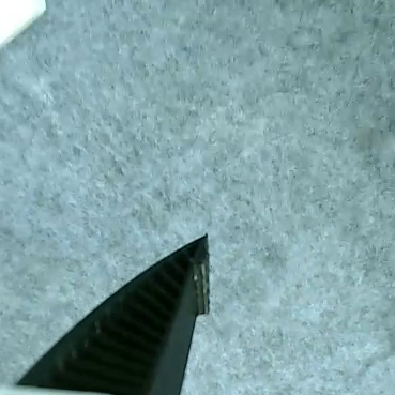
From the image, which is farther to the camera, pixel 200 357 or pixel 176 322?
pixel 200 357

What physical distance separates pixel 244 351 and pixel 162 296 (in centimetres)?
12.5

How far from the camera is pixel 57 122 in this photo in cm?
18.1

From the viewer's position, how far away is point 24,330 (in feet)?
0.692

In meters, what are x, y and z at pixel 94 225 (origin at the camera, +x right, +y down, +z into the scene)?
(-0.040, 0.011, 0.195)

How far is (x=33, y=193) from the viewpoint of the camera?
190mm

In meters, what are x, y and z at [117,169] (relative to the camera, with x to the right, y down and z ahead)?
(-0.030, -0.011, 0.187)

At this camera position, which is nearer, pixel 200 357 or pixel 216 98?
pixel 216 98

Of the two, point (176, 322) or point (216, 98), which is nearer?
point (176, 322)

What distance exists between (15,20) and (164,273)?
0.092 meters

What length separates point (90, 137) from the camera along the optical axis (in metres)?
0.183

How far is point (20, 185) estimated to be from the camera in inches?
7.41

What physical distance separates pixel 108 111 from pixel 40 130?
2.6 cm

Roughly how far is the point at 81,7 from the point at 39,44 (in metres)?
0.019

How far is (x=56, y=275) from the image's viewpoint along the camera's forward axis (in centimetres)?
20.2

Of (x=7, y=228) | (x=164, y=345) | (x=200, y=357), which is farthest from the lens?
(x=200, y=357)

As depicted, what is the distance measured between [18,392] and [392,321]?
18.7cm

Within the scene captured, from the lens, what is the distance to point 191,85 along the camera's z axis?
0.177m

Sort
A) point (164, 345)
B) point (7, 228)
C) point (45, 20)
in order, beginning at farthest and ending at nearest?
1. point (7, 228)
2. point (45, 20)
3. point (164, 345)

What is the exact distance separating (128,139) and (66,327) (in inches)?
3.40

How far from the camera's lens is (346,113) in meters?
0.183

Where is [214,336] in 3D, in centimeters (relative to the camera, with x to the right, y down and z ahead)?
(0.8, 6.2, 21.7)

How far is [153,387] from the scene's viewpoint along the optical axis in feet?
0.279
